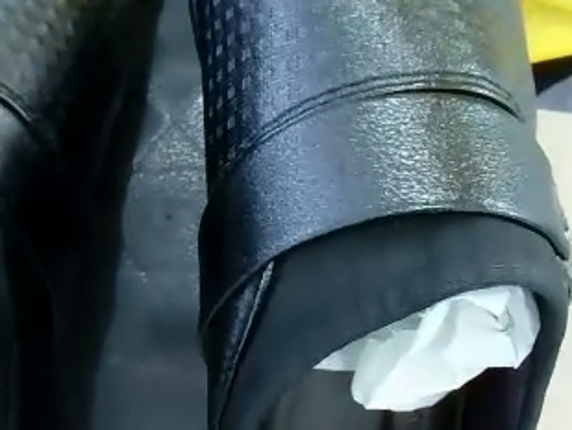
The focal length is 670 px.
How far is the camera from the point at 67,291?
0.163m

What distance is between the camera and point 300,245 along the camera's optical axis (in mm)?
102

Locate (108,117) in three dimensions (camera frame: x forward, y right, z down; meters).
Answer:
(0.183, -0.049, -0.028)

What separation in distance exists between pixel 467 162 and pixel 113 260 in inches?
5.57

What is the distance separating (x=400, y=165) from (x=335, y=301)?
0.023 meters

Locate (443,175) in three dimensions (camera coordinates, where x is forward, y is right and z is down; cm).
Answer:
(10.2, 2.4, -0.6)

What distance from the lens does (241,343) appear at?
0.103 metres

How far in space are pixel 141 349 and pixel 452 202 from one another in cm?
14.2

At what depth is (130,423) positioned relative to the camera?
0.692 feet

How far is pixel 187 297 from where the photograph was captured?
21.5 cm

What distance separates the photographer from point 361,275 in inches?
3.84

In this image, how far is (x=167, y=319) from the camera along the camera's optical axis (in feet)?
0.703

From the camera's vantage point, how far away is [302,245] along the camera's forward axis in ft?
0.336

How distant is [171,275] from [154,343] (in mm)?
23

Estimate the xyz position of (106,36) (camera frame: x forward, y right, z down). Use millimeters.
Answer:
(176, -48, -50)

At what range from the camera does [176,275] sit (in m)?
0.215
